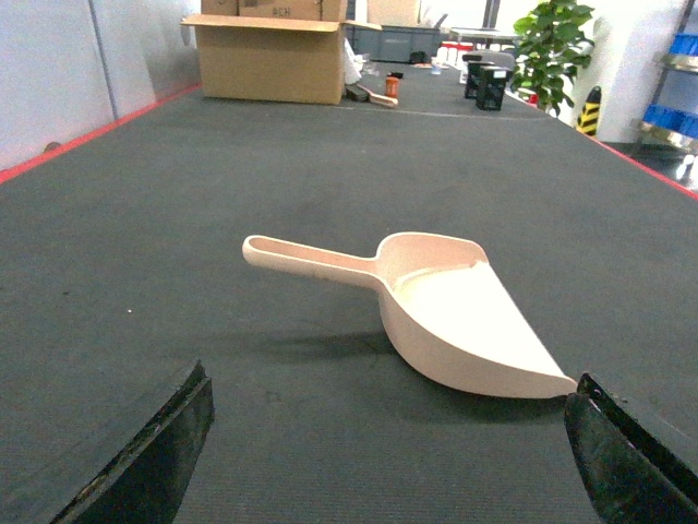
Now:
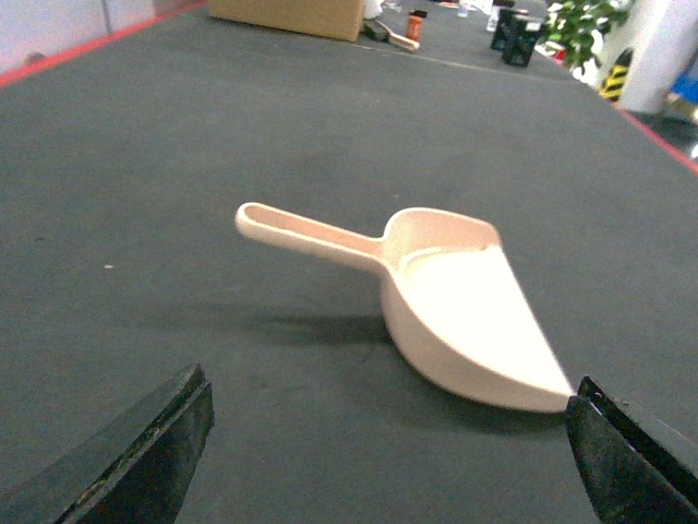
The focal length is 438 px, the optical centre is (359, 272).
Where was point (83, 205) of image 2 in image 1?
[102, 262]
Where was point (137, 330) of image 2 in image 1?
[160, 361]
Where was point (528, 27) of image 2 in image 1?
[495, 76]
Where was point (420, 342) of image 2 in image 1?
[418, 343]
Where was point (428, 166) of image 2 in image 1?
[415, 202]
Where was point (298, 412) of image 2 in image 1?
[312, 418]
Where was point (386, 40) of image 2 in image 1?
[367, 100]
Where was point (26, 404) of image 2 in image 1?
[64, 431]
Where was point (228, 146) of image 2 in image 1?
[230, 202]
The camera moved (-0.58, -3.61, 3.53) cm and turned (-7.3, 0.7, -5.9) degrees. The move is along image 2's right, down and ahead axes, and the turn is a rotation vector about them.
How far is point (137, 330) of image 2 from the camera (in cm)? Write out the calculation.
Match in image 1: (160, 361)
Lens distortion: small
Corrected for the turn = (160, 361) rotated by (7.3, -0.7, 5.9) degrees = (151, 284)
Disparity in y = 284 - 330 = -46 px
Pixels from centre = 284 - 272 = 12 px
Depth = (focal length × move down - pixels from centre × move ahead) / disparity = (438 × (-3.61) - 12 × 3.53) / (-46) = (-1581.18 - 42.36) / (-46) = -1623.54 / (-46) = 35.3 cm
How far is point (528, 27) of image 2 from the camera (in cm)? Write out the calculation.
Match in image 1: (495, 76)
Lens distortion: small
Corrected for the turn = (495, 76) rotated by (7.3, -0.7, 5.9) degrees = (522, 22)
Disparity in x = 522 - 528 = -6 px, too small to triangulate
Depth ≈ 133.7 cm
